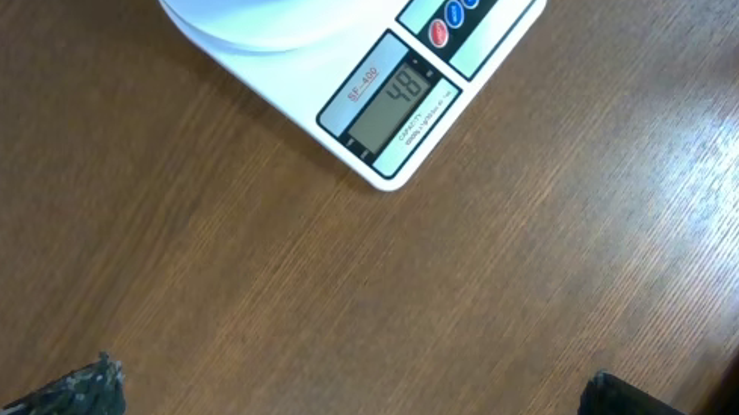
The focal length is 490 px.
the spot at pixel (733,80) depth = 29.9 cm.
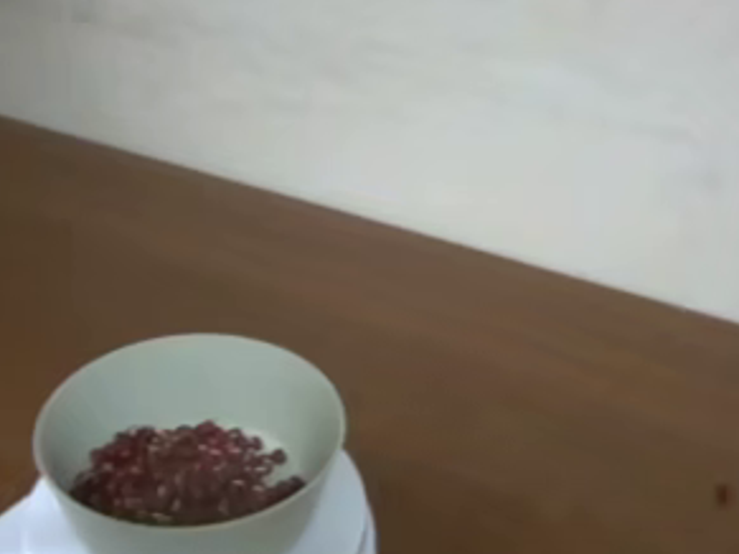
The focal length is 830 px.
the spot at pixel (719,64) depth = 53.8 cm.
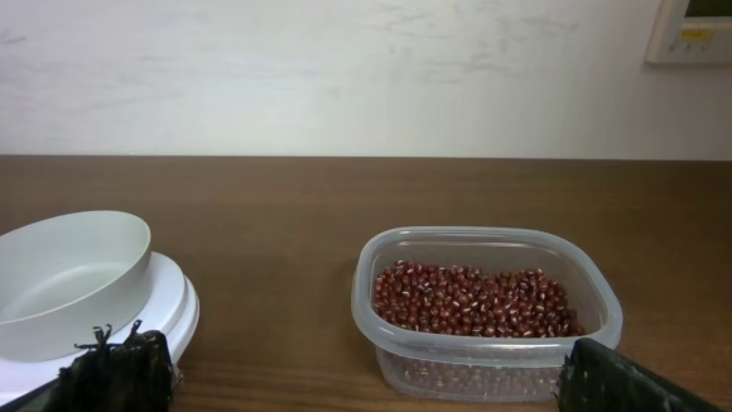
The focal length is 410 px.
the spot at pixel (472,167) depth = 59.1 cm.
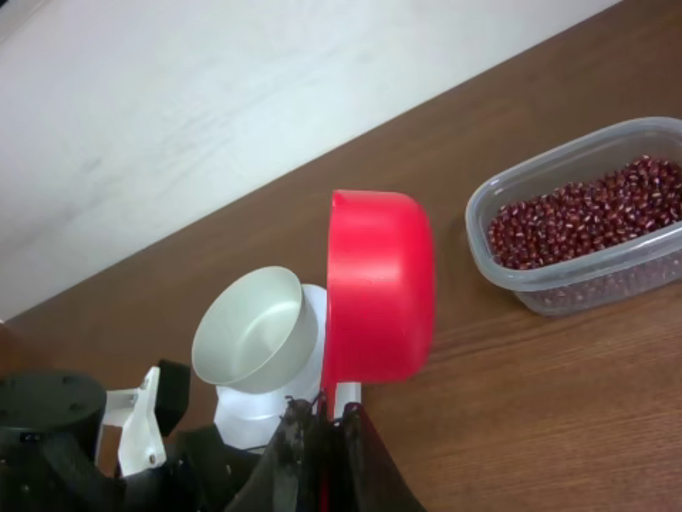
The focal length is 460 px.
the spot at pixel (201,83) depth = 64.5 cm.
